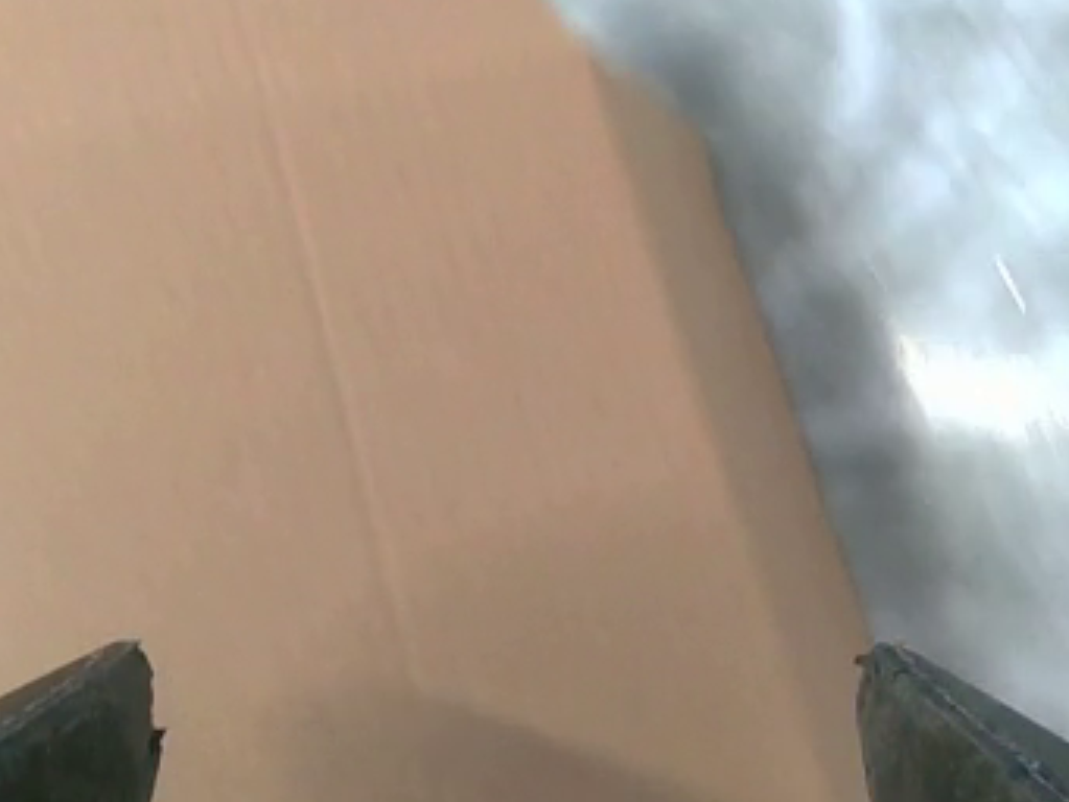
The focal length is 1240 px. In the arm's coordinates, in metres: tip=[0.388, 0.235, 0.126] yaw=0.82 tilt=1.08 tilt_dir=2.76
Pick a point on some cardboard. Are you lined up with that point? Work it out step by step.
Cardboard: pixel (205, 280)
Spot straight below the gripper: (656, 668)
Offset right in the image ≈ -0.060 m
Offset up in the image ≈ 0.059 m
Image right, in the arm's axes = (cos(yaw), sin(yaw)) = (cos(0.82), sin(0.82)) = (0.682, 0.731)
Image up, in the arm's axes = (-sin(yaw), cos(yaw)) = (-0.731, 0.682)
Move = offset right × image right + offset up × image up = -0.060 × (0.682, 0.731) + 0.059 × (-0.731, 0.682) = (-0.084, -0.004) m
New position = tip + move = (0.388, 0.235) + (-0.084, -0.004) = (0.304, 0.231) m
Distance to move = √((-0.084)² + (-0.004)²) = 0.084 m
Lined up (within 0.02 m)? 0.084 ≥ 0.02, so no
